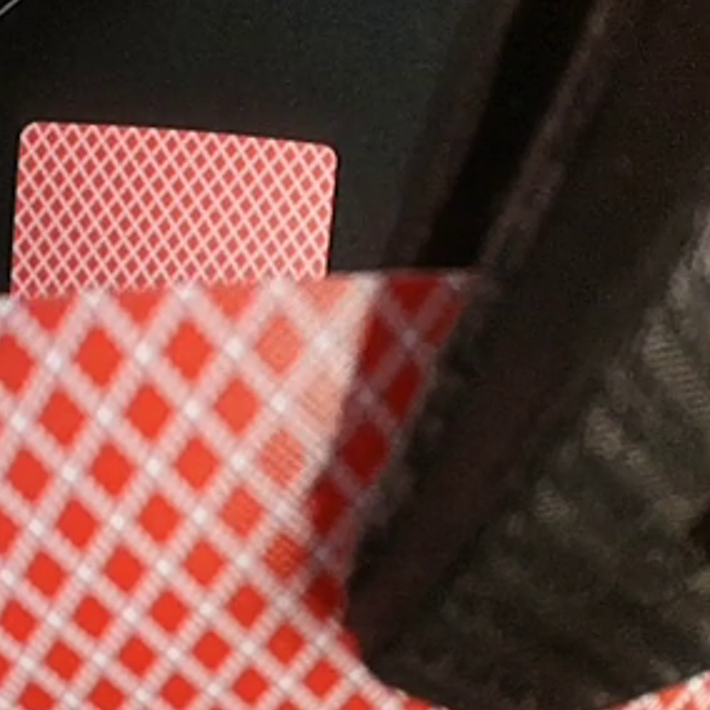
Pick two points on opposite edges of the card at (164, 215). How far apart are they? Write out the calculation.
Actual size ≈ 6.3 cm
Edge pixels: (18, 208), (330, 225)
Size in pixels = √((330 − 18)² + (225 − 208)²) = 312 px
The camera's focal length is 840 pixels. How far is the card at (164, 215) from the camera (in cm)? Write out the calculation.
Depth = focal length × actual size ÷ size in pixels = 840 × 6.3 ÷ 312 = 17.0 cm
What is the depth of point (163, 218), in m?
0.162
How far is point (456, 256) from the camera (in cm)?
3.9
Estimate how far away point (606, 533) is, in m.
0.031
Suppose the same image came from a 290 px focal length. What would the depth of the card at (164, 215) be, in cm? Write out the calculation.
Depth = focal length × actual size ÷ size in pixels = 290 × 6.3 ÷ 312 = 5.9 cm
